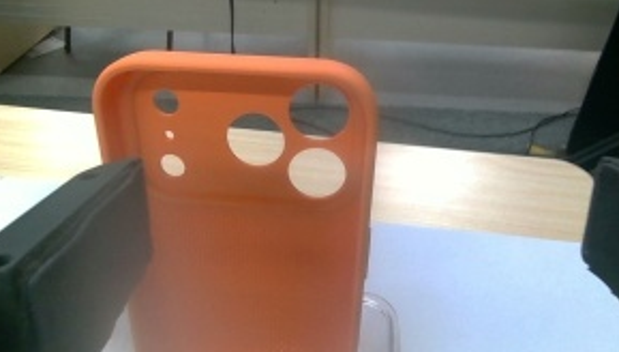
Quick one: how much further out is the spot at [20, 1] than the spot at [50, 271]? About 1.32 m
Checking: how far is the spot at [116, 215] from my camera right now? About 0.09 m
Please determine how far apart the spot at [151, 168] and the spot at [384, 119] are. About 1.43 m
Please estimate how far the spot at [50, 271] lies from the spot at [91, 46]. About 2.07 m
